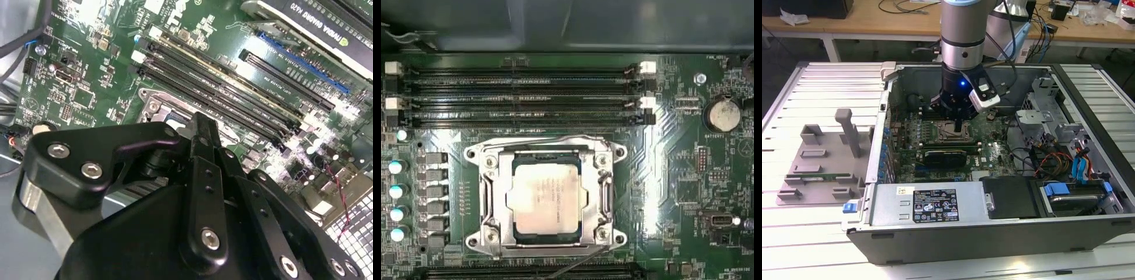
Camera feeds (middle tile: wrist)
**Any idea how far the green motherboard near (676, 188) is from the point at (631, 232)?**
Roughly 42 millimeters in a straight line.

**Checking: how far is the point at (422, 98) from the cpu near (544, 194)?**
~96 millimeters

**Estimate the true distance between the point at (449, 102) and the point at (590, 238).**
The distance is about 123 millimeters.

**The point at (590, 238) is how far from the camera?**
205 millimeters or so.

